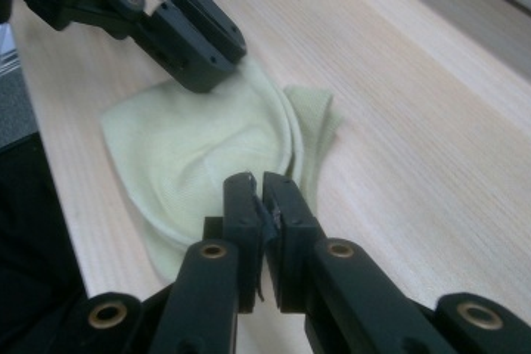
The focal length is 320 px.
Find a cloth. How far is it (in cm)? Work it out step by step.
Position in the image: (186, 137)
Endpoints: (131, 195), (337, 115)
Span in the image = √((337 − 131)² + (195 − 115)²) = 221 px
Physical span ≈ 9.8 cm
Distance from the camera = focal length × physical span ÷ span in the image = 320 × 9.8 ÷ 221 = 14.2 cm
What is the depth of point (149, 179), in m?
0.136
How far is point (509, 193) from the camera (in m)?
0.125
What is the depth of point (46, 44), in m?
0.197
